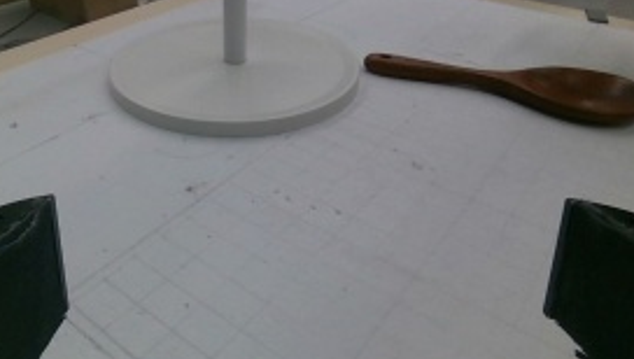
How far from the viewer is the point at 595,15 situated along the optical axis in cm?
66.7

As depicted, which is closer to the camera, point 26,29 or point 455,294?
point 455,294

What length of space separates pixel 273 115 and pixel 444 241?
14.9cm

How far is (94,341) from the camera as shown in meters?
0.207

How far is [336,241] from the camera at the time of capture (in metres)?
0.279

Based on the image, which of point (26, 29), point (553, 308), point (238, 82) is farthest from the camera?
point (26, 29)

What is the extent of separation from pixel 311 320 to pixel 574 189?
8.15 inches

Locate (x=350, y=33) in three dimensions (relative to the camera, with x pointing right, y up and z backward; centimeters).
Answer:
(3.4, 15.3, -54.4)

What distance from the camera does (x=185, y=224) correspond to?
0.276 meters

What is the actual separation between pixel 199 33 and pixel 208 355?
348 millimetres

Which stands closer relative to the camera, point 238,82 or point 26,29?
point 238,82

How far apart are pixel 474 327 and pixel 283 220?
0.369 feet

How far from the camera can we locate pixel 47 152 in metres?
0.321

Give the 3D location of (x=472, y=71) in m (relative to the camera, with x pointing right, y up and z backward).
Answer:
(0.127, 0.090, -0.443)

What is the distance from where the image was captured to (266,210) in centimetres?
29.4

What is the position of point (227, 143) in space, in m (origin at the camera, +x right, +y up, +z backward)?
(-0.064, 0.025, -0.351)

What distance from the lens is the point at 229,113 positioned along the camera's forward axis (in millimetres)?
360

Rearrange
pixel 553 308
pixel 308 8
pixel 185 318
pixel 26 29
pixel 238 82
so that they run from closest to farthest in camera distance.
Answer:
pixel 553 308 → pixel 185 318 → pixel 238 82 → pixel 308 8 → pixel 26 29

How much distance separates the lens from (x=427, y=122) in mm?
402

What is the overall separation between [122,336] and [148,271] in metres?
0.041

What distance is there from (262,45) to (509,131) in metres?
0.222

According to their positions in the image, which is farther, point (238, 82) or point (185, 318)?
point (238, 82)

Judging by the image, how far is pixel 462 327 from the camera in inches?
9.40
